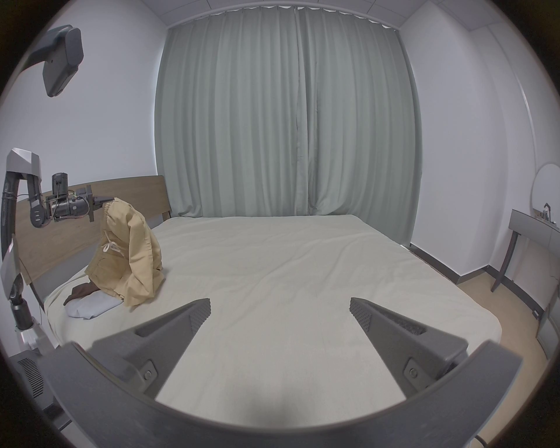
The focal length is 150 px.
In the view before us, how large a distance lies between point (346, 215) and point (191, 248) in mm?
1366

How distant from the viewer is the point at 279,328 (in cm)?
35.1

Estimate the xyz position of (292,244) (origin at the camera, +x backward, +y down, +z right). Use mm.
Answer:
(-859, 113, 75)

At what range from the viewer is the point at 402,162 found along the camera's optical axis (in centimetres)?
122.1

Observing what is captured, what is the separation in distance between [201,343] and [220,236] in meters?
0.740

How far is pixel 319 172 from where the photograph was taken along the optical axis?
1365 mm

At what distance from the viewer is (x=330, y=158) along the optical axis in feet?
4.215

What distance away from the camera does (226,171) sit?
4.496 feet

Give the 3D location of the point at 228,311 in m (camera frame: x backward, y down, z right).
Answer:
(-0.407, 0.262, -0.155)

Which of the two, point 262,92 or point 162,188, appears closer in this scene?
point 262,92

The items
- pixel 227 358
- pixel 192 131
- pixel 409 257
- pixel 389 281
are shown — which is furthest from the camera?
pixel 192 131

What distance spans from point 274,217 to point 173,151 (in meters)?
1.238

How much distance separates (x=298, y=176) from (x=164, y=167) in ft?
4.484

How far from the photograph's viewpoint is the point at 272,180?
140.9 cm

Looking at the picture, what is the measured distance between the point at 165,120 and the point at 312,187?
166.9cm

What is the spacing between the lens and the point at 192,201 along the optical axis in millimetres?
1459

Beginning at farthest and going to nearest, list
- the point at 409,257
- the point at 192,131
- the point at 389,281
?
the point at 192,131 > the point at 409,257 > the point at 389,281

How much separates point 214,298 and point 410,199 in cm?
193.9

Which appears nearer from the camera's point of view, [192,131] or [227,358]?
[227,358]

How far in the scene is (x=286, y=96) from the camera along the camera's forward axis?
1.143 meters

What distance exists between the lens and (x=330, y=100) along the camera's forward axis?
1.102m

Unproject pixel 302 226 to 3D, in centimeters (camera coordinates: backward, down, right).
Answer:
(-114.9, 1.8, 17.8)

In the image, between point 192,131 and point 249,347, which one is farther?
point 192,131
